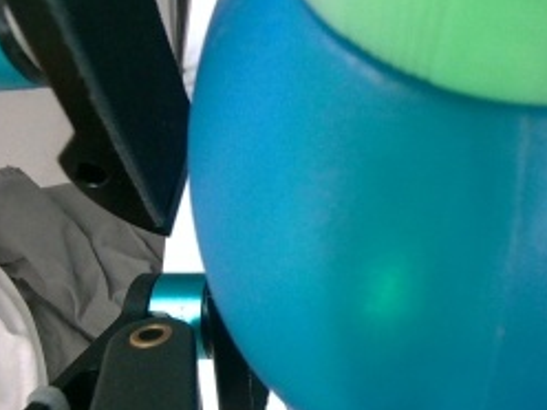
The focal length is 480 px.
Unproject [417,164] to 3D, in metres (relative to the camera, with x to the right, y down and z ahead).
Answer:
(0.011, -0.003, 0.034)

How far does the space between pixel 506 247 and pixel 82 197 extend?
44.2 centimetres

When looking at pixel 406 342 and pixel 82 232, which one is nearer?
pixel 406 342

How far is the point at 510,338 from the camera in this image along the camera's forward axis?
33 mm

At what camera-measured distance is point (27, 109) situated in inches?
58.38

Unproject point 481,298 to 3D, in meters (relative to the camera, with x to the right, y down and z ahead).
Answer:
(0.015, 0.007, 0.033)

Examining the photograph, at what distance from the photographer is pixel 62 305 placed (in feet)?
1.30

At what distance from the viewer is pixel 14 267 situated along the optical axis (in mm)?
402

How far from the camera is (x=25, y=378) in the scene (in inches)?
14.07

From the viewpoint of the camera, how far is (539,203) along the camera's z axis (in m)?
0.03

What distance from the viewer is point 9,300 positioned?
38.2 cm

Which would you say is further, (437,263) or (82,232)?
(82,232)

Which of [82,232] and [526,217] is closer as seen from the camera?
[526,217]

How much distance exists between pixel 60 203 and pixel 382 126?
441 mm

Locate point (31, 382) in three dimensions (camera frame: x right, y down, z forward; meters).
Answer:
(-0.168, 0.126, 0.357)

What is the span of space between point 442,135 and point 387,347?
1.6 centimetres

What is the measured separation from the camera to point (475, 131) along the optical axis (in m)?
0.03

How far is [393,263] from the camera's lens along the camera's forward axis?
35 mm
